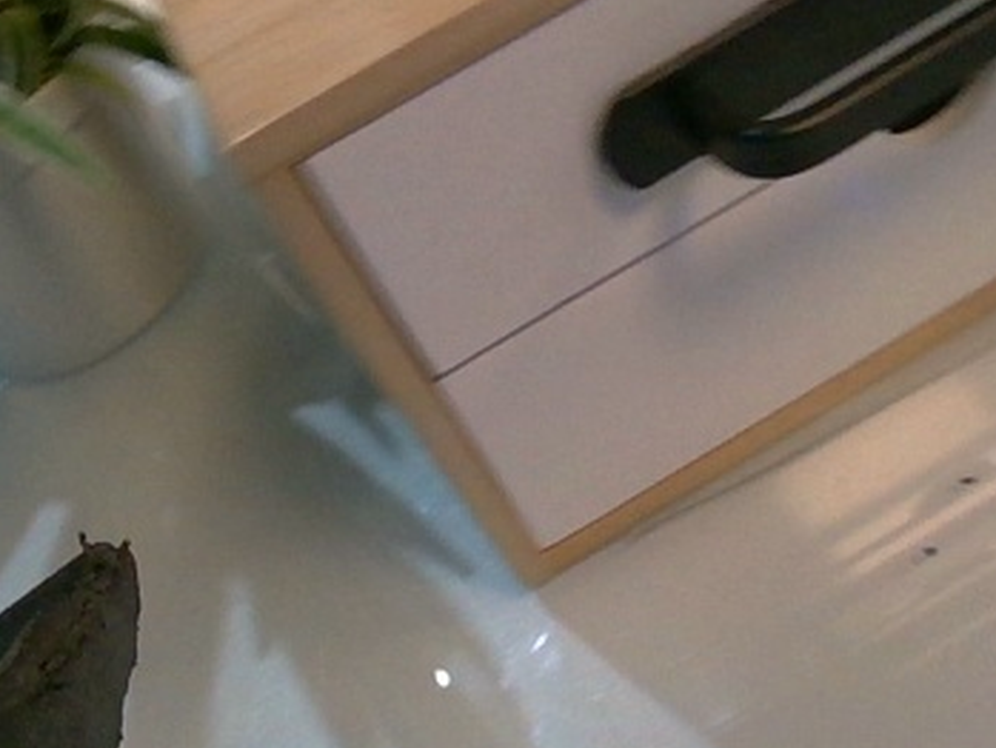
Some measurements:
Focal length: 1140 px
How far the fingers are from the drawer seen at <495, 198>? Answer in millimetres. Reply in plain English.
It's 179 millimetres.
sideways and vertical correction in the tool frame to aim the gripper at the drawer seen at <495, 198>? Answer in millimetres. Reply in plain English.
The gripper should go 8 millimetres to the left and 34 millimetres down.
